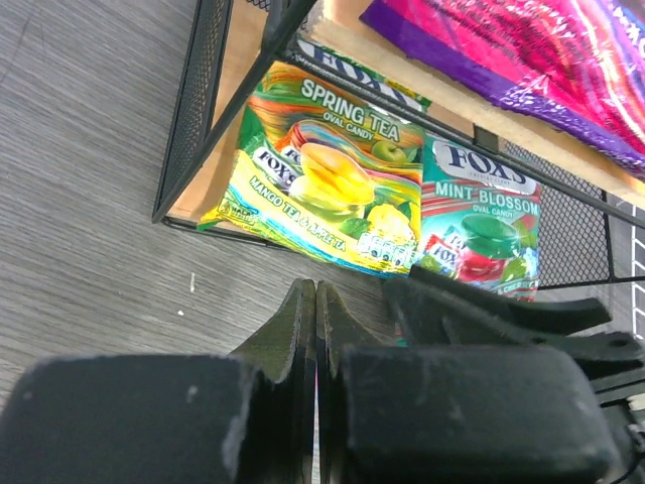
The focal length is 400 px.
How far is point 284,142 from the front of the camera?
214 millimetres

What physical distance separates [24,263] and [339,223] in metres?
0.155

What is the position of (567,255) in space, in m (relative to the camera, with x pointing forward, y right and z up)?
(0.301, 0.188, -0.009)

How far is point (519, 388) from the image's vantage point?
0.032 m

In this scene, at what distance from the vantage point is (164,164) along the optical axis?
21.8 centimetres

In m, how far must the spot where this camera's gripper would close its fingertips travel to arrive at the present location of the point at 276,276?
0.099

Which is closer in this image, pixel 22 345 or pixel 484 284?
pixel 22 345

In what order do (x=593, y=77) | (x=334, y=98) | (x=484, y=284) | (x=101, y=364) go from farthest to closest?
(x=484, y=284) > (x=334, y=98) > (x=593, y=77) > (x=101, y=364)

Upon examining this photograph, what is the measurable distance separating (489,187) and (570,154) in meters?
0.190

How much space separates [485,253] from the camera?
0.916 ft

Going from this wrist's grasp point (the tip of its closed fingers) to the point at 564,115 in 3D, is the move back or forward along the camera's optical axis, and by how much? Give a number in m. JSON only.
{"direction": "back", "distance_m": 0.051}

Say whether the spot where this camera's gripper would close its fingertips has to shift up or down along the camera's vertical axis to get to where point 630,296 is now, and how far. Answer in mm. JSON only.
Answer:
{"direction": "down", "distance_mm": 47}

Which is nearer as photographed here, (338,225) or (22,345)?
(22,345)

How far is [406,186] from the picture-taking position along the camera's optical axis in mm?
258

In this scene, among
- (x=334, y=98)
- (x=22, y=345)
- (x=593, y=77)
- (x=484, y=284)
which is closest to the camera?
(x=593, y=77)

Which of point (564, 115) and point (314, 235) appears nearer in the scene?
point (564, 115)

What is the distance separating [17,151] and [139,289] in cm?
8.7

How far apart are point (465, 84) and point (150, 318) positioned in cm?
18.2

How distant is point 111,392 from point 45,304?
0.618 ft

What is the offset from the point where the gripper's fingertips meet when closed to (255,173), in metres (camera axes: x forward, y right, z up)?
(0.053, -0.031, 0.054)

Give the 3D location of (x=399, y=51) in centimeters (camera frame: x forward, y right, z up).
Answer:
(8.7, 1.7, 4.3)

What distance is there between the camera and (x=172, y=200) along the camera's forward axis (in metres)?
0.184

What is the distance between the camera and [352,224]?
23.1 centimetres

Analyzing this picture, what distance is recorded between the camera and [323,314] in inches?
4.24

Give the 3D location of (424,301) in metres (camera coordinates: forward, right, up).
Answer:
(0.215, 0.055, -0.031)

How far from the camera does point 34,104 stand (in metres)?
0.194

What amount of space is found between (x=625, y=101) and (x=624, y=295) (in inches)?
19.20
